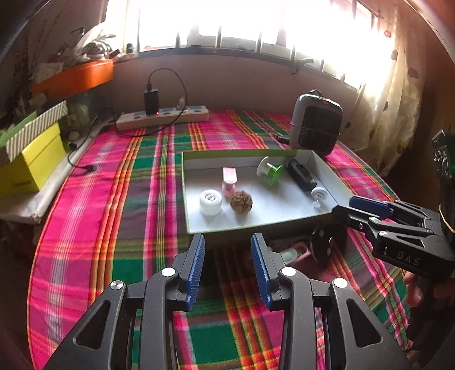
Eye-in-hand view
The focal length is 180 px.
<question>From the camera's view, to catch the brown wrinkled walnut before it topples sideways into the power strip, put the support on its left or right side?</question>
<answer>Left.</answer>
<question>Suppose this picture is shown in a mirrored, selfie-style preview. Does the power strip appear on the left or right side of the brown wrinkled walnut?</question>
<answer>Right.</answer>
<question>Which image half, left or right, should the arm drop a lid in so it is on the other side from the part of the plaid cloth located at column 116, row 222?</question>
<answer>Right.</answer>
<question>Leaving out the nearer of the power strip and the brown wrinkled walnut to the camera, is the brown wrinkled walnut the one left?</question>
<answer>No.</answer>
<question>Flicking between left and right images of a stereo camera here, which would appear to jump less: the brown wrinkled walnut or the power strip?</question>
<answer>The power strip.</answer>
